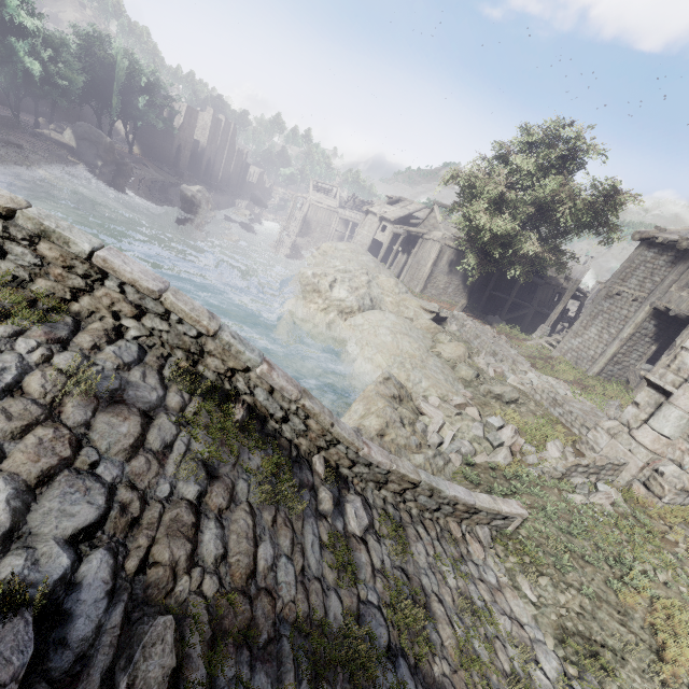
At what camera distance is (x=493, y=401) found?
1217 cm

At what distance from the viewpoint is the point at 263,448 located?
430cm

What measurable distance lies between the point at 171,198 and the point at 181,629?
50.6 m

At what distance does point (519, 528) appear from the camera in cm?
735

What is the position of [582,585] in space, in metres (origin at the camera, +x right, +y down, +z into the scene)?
(4.44, 4.48, 6.41)

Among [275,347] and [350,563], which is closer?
[350,563]

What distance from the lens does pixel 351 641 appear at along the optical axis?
3.21 m

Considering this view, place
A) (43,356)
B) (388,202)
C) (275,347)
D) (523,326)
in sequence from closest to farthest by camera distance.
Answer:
(43,356), (275,347), (523,326), (388,202)

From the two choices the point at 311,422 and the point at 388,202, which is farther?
the point at 388,202

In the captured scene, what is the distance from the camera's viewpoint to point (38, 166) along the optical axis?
23734 mm

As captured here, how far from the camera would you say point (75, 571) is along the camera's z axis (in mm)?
2109

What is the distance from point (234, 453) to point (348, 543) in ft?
6.68

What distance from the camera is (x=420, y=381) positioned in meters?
11.9

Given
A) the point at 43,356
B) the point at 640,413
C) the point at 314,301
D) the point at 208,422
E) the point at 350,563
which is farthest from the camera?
the point at 314,301

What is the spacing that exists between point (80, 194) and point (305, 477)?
28585mm

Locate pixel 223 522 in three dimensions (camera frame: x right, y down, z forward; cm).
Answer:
(-111, 163, 315)

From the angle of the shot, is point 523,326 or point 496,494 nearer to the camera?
point 496,494

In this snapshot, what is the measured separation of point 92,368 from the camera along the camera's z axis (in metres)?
3.05

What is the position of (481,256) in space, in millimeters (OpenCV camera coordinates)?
(9270, -5925, 23266)

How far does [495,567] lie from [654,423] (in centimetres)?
606

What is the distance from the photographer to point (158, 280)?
396 centimetres

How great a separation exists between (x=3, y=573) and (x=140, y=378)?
6.51 feet

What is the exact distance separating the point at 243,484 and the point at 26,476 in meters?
1.86
